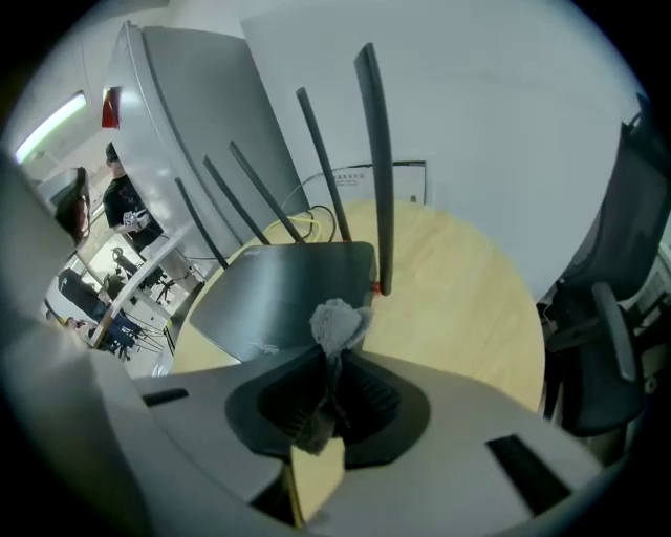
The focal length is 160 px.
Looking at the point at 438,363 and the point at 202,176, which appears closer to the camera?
the point at 438,363

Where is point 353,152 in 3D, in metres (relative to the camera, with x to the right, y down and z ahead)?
(0.051, -0.306, 0.370)

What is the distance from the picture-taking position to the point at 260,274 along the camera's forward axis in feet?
0.709

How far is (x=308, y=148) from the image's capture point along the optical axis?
1.362 ft

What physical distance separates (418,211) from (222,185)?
0.377 metres

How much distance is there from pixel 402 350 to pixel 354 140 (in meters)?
0.459

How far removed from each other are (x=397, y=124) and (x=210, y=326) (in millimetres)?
518

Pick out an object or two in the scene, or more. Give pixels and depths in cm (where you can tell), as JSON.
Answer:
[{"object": "small crumpled grey cloth", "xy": [339, 323], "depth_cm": 10.2}, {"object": "router", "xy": [276, 294], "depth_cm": 18.1}, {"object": "black office chair", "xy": [613, 314]}]

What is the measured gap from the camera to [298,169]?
49.2 centimetres

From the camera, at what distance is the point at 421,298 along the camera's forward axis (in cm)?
17.1

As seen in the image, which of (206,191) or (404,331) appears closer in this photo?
(404,331)

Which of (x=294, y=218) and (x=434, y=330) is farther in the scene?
(x=294, y=218)

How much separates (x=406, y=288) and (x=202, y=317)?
28.8cm

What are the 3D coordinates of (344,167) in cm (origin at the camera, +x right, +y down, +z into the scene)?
(2.7, -28.7, 41.3)

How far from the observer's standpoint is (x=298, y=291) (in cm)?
17.5

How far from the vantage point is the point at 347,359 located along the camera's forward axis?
87 mm

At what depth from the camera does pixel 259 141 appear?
48.3cm

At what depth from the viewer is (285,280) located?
19.3 centimetres
